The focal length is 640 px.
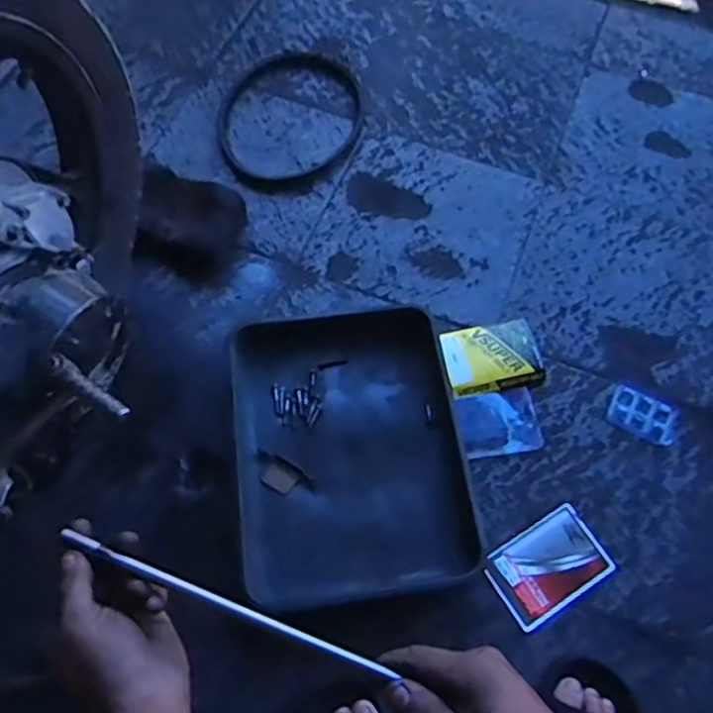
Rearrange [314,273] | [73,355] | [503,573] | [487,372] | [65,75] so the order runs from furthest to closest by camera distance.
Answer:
[314,273], [487,372], [503,573], [65,75], [73,355]

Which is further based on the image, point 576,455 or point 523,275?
point 523,275

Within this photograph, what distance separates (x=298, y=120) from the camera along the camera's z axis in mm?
1028

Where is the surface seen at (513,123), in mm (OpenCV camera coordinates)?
(254, -377, 1034)

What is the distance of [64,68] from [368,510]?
564 millimetres

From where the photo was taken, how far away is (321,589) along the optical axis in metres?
0.698

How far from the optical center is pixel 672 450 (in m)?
0.799

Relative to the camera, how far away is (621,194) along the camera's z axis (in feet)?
3.155

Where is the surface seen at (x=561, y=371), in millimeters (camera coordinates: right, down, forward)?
(271, 20, 844)

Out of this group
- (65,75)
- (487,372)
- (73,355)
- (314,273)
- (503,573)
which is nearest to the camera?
(73,355)

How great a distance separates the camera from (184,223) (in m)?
0.890

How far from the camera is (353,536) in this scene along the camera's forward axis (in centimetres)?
73.7

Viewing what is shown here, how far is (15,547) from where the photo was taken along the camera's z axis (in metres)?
0.700

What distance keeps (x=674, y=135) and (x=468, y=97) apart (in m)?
0.336

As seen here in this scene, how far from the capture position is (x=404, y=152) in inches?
39.33

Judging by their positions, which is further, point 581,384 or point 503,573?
point 581,384

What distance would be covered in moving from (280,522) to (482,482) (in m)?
0.248

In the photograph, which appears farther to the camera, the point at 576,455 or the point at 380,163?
the point at 380,163

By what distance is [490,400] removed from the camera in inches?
31.99

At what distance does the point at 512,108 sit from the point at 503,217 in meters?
0.226

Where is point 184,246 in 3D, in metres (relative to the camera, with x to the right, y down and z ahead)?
(-0.238, -0.153, 0.886)

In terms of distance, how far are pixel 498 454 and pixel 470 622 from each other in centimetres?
20.2

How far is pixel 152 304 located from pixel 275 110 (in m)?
0.393
